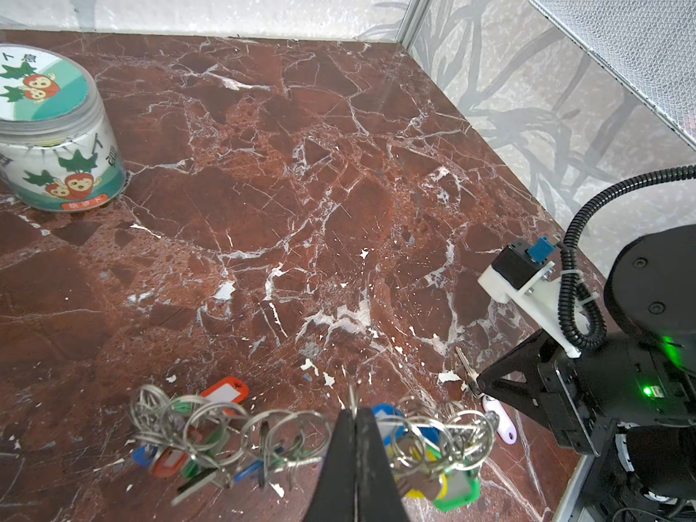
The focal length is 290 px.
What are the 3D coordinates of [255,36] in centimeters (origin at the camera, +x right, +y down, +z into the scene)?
(-16.0, -36.5, 51.2)

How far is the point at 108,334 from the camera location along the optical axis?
0.235 m

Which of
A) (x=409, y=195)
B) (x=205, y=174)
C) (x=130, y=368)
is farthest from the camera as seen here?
(x=409, y=195)

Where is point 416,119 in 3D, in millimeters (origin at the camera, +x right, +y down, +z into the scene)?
(127, -245, 538)

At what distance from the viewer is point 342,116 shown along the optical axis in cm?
46.6

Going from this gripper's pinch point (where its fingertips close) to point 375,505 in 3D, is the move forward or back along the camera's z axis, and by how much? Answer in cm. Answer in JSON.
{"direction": "back", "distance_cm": 3.4}

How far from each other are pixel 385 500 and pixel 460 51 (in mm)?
779

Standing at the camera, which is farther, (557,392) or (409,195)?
(409,195)

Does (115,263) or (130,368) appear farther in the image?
(115,263)

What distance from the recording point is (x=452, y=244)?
413 mm

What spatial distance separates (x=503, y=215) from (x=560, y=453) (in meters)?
0.323

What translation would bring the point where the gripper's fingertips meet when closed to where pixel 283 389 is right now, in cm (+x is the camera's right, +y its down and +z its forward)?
(-5.7, 5.3, 16.2)

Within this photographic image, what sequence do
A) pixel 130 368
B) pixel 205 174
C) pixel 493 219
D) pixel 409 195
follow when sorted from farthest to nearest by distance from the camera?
pixel 493 219, pixel 409 195, pixel 205 174, pixel 130 368

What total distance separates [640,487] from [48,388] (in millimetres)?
557

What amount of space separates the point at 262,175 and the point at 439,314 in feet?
0.869

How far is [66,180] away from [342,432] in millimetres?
294

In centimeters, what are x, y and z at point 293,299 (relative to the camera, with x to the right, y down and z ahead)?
(-5.4, 3.6, 29.7)

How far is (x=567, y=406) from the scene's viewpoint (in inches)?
8.05

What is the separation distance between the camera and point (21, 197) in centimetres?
25.0

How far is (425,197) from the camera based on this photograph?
44.2cm

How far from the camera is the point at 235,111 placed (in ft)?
1.291

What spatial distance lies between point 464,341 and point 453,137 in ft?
1.244

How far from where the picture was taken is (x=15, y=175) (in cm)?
22.9

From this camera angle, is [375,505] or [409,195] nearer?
[375,505]

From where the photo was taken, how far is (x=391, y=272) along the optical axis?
0.354 m

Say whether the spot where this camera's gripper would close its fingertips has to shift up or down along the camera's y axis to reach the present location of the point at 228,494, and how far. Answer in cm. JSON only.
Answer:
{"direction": "down", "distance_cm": 10.5}

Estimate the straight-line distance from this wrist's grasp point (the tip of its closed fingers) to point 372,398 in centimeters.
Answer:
19.7
